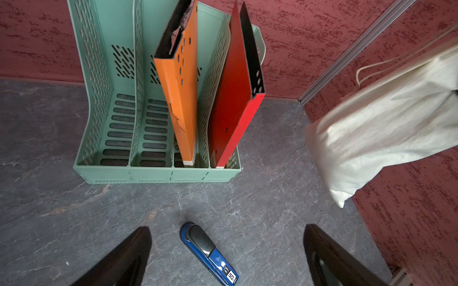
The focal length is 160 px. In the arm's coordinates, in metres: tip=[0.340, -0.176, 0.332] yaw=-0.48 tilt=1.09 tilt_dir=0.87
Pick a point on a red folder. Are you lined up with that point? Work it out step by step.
Red folder: pixel (240, 94)
Where the gripper would land if it went straight down: (170, 247)
Error right in the image ≈ 0.036 m
Error up in the image ≈ 0.165 m
Image right, in the arm's axes = (cos(yaw), sin(yaw)) = (cos(-0.48), sin(-0.48)) = (0.887, -0.462)
Image up, in the arm's axes = (-sin(yaw), cos(yaw)) = (0.462, 0.887)
Move = error right × image right + error up × image up = 0.036 × (0.887, -0.462) + 0.165 × (0.462, 0.887) = (0.108, 0.130) m
Goal = tip + move = (0.340, -0.176) + (0.108, 0.130) = (0.448, -0.046) m
Distance to move = √(0.108² + 0.130²) = 0.169 m
Lined up (within 0.02 m)? 0.169 ≥ 0.02, so no
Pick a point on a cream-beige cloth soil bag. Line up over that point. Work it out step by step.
Cream-beige cloth soil bag: pixel (393, 124)
Where the gripper would land if it went straight down: (170, 247)
Error right in the image ≈ 0.238 m
Error up in the image ≈ 0.130 m
Image right, in the arm's axes = (cos(yaw), sin(yaw)) = (cos(-0.48), sin(-0.48)) = (0.887, -0.462)
Image up, in the arm's axes = (-sin(yaw), cos(yaw)) = (0.462, 0.887)
Move = error right × image right + error up × image up = 0.238 × (0.887, -0.462) + 0.130 × (0.462, 0.887) = (0.271, 0.005) m
Goal = tip + move = (0.340, -0.176) + (0.271, 0.005) = (0.611, -0.171) m
Distance to move = √(0.271² + 0.005²) = 0.271 m
Lined up to begin with (within 0.02 m)? 0.271 ≥ 0.02, so no
